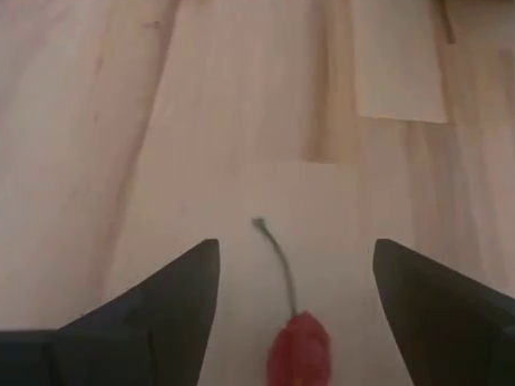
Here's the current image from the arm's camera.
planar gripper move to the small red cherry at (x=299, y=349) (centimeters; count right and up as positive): +0, -3
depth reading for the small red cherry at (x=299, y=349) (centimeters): 11
